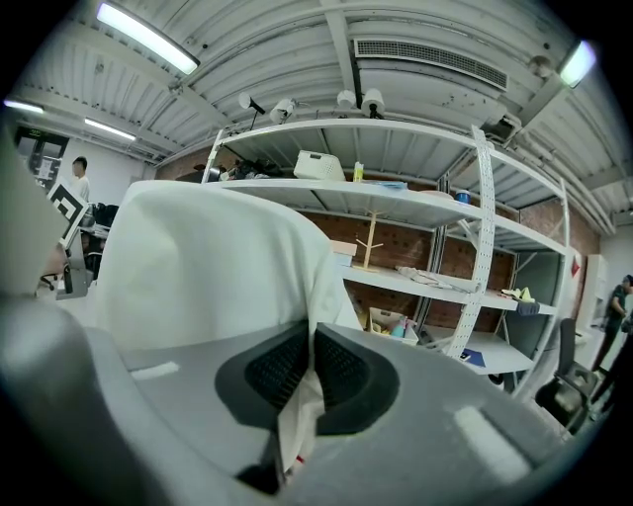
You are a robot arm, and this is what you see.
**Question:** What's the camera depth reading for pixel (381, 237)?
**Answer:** 48.3 inches

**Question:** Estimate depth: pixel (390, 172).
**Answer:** 44.6 inches

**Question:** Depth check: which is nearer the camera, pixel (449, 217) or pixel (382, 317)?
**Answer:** Pixel (449, 217)

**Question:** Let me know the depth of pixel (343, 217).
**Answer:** 51.9 inches

